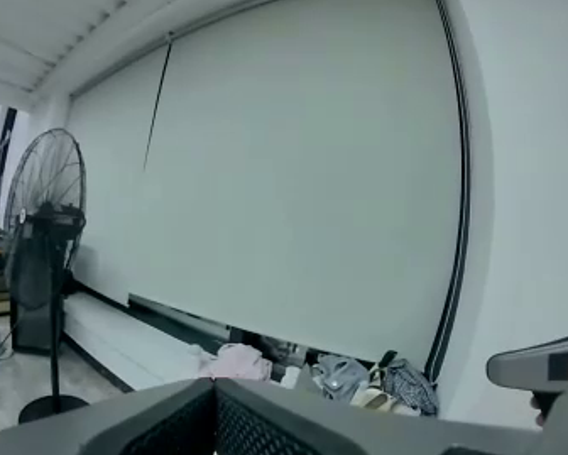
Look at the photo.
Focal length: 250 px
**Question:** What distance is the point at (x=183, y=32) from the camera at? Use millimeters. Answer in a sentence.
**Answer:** The distance between the lens and the point at (x=183, y=32) is 1512 mm.

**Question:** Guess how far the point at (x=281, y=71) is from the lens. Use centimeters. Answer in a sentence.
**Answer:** Measured from the camera, the point at (x=281, y=71) is 124 cm away.

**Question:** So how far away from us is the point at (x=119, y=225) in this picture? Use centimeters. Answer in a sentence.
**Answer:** In this image, the depth of the point at (x=119, y=225) is roughly 152 cm.

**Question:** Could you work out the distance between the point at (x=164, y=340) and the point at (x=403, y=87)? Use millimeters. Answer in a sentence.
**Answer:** Measured point to point, the point at (x=164, y=340) and the point at (x=403, y=87) are 1790 mm apart.

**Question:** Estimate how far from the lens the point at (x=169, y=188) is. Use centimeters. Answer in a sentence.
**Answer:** The camera sees the point at (x=169, y=188) at a depth of 139 cm.

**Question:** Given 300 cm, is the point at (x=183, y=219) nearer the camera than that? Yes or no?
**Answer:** yes

